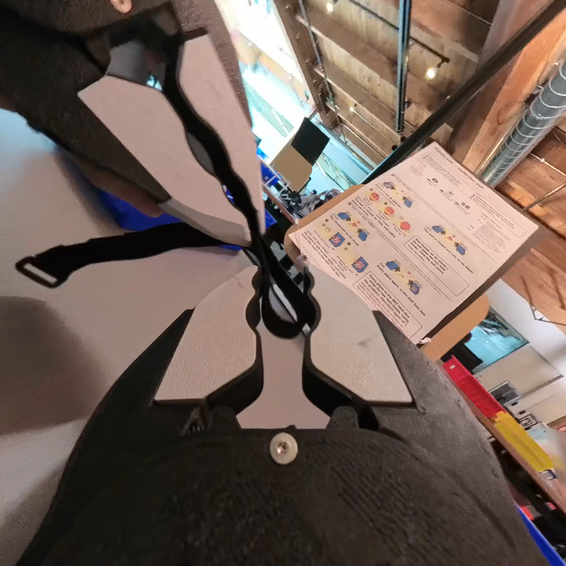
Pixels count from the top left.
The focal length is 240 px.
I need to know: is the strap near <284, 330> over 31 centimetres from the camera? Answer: no
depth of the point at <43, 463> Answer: 11.7 centimetres
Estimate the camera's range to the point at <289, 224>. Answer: 194.0 centimetres
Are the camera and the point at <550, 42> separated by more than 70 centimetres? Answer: yes
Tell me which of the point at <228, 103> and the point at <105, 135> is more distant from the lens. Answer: the point at <228, 103>
